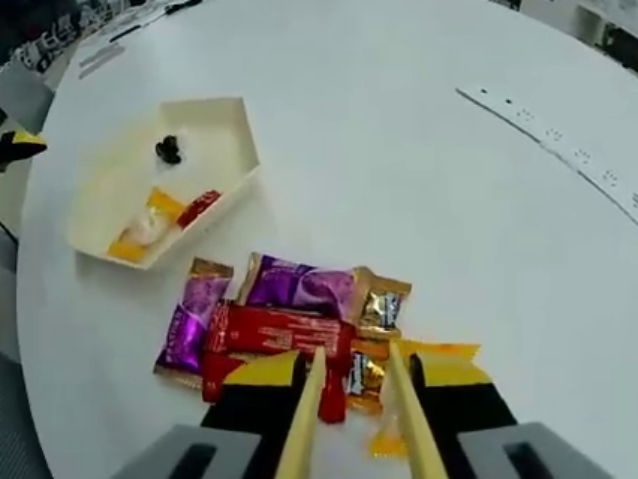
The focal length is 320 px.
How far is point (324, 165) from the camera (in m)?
0.27
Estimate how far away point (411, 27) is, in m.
0.51
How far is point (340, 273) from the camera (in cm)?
18.7
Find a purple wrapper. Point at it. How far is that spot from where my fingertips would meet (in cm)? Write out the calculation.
Where the fingertips would meet: pixel (387, 345), depth ≈ 12.8 cm
Purple wrapper: pixel (286, 285), depth ≈ 18.8 cm
Forward = object depth - fingertip depth = 18.8 - 12.8 = 6.0 cm
Right of the fingertips ≈ -5.7 cm
Down from the fingertips ≈ -1.3 cm
Total distance = √(forward² + right² + down²) = √(6.0² + (-5.7)² + (-1.3)²) = 8.4 cm
